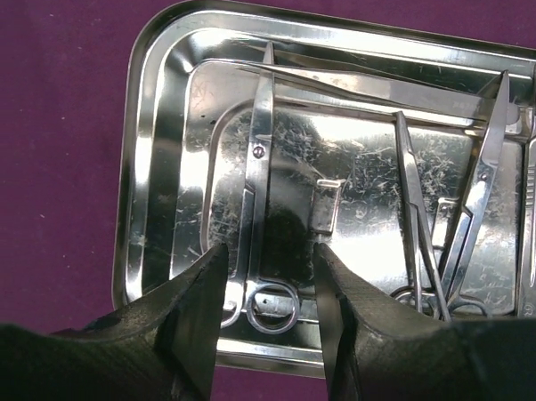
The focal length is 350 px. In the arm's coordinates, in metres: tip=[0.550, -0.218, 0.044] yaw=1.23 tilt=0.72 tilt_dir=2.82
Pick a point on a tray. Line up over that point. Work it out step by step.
Tray: at (189, 99)
Going straight down, the gripper lands at: (273, 236)
Error right in the image ≈ -0.038 m
Error up in the image ≈ 0.064 m
Image right, in the arm's axes = (cos(yaw), sin(yaw)) = (cos(1.23), sin(1.23)) = (0.334, 0.942)
Image up, in the arm's axes = (-sin(yaw), cos(yaw)) = (-0.942, 0.334)
Move = error right × image right + error up × image up = -0.038 × (0.334, 0.942) + 0.064 × (-0.942, 0.334) = (-0.073, -0.014) m
Target = tip + move = (0.550, -0.218) + (-0.073, -0.014) = (0.477, -0.232) m
Length of the move = √((-0.073)² + (-0.014)²) = 0.074 m
Lined up before the move (within 0.02 m)? 0.074 ≥ 0.02, so no
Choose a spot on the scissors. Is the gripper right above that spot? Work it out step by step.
Scissors: at (246, 283)
Going straight down, the gripper lands at: (273, 236)
Error right in the image ≈ -0.013 m
Error up in the image ≈ -0.024 m
Image right, in the arm's axes = (cos(yaw), sin(yaw)) = (cos(1.23), sin(1.23)) = (0.334, 0.942)
Image up, in the arm's axes = (-sin(yaw), cos(yaw)) = (-0.942, 0.334)
Move = error right × image right + error up × image up = -0.013 × (0.334, 0.942) + (-0.024) × (-0.942, 0.334) = (0.018, -0.020) m
Target = tip + move = (0.550, -0.218) + (0.018, -0.020) = (0.568, -0.238) m
Length of the move = √(0.018² + (-0.020)²) = 0.027 m
Lined up (within 0.02 m)? 0.027 ≥ 0.02, so no
